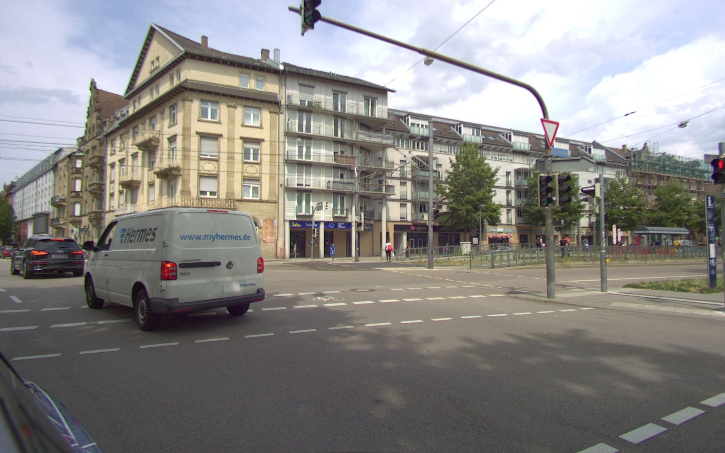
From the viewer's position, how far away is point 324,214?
131 ft

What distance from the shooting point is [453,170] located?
52342 millimetres

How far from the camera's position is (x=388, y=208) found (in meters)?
47.7

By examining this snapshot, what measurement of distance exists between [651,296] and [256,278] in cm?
1079

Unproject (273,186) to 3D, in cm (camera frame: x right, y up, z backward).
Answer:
(-832, 372, -3754)

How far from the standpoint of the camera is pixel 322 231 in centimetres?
3984

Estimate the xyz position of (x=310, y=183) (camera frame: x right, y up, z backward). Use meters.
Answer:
(-4.86, 4.23, -39.39)

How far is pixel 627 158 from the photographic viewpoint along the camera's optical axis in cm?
6938

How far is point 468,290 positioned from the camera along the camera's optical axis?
12.3 metres

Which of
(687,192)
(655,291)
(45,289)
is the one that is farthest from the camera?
(687,192)

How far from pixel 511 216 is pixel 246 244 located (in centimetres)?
5594

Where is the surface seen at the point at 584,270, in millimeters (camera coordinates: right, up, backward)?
(13697, -2639, -22669)

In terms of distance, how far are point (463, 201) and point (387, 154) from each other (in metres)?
11.1

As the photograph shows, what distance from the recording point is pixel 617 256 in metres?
25.8

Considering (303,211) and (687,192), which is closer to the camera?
(303,211)

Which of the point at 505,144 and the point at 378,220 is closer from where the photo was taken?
the point at 378,220

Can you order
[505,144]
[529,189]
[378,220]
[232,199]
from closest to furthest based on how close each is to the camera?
[232,199]
[378,220]
[529,189]
[505,144]

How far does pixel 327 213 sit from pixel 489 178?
20.7 m

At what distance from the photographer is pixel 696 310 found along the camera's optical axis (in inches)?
327

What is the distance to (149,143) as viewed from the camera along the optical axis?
37.7 meters

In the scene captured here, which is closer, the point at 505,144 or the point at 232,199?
the point at 232,199

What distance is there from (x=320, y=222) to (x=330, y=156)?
718 centimetres

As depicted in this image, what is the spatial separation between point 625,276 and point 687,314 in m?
12.2
